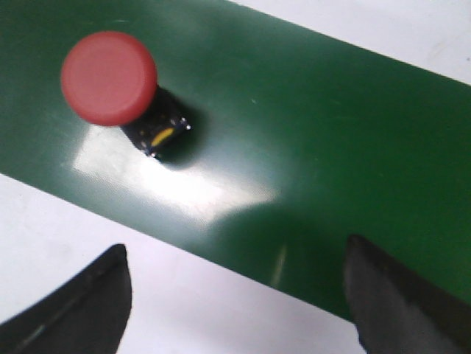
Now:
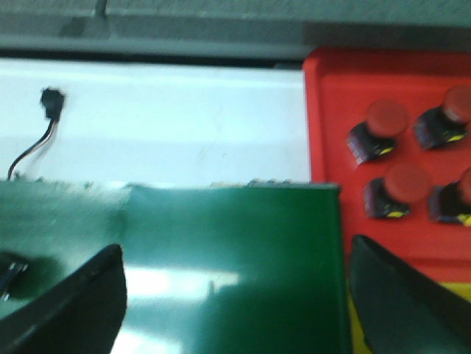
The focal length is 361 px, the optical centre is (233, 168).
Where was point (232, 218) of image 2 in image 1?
out of view
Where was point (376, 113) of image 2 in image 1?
out of view
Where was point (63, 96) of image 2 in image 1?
out of view
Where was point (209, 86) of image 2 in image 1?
out of view
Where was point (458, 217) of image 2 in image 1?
out of view
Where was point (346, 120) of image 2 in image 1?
out of view
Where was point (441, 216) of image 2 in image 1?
out of view
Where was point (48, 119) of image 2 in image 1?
out of view
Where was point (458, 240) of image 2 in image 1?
out of view
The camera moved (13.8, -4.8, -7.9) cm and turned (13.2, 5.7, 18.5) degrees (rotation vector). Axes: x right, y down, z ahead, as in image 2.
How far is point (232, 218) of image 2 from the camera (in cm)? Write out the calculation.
In image 1: out of view, so can't triangulate
Estimated depth ≈ 30.0 cm
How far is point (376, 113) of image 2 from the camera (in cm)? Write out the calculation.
In image 1: out of view, so can't triangulate
Estimated depth ≈ 32.1 cm
